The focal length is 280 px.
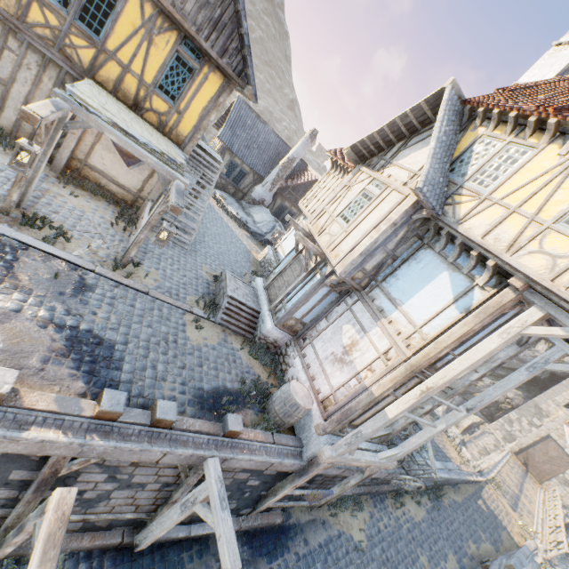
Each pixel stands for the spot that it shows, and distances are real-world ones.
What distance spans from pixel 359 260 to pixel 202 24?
26.6 ft

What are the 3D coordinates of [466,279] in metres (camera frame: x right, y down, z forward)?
(4.51, -0.12, 7.06)

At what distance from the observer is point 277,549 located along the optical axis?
27.8 feet

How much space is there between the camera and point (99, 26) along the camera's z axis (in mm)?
7785

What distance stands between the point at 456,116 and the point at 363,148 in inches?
123

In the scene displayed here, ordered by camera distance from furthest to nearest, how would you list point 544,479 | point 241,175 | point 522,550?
1. point 544,479
2. point 241,175
3. point 522,550

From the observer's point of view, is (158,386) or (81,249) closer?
(158,386)

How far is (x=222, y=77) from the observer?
9.16 m

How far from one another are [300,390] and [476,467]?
55.2 ft

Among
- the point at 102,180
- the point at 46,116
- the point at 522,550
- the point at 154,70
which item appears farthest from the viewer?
the point at 522,550

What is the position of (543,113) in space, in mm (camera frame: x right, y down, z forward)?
(5836, -3854, 6406)

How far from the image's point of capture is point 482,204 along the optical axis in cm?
698

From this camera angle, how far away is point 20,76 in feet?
26.2

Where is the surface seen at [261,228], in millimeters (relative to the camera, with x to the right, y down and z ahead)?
(-1644, -4093, 20625)

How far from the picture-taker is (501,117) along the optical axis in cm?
748

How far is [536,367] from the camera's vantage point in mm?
7367

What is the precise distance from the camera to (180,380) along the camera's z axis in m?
6.87

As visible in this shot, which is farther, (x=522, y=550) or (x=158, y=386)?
(x=522, y=550)

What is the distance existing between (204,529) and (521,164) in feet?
40.0

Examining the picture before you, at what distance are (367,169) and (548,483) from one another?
3724cm

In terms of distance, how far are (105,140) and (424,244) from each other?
35.0 ft

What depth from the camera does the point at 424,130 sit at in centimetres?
929

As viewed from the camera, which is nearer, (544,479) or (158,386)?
(158,386)
